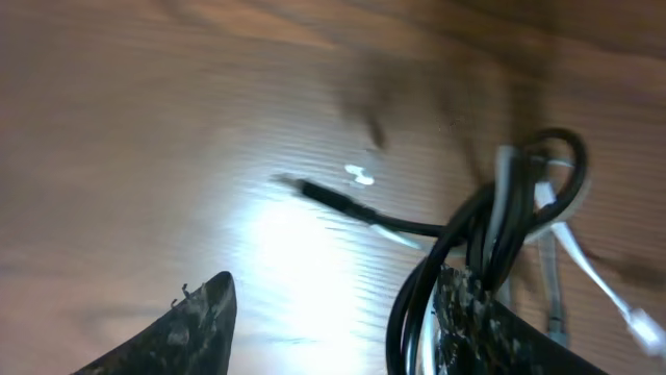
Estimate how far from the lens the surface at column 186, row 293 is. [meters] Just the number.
0.230
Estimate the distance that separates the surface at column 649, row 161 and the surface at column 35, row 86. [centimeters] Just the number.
34.4
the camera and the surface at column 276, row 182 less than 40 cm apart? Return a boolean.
true
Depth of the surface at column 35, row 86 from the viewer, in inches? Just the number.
8.1
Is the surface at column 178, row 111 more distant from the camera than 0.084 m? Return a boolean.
true
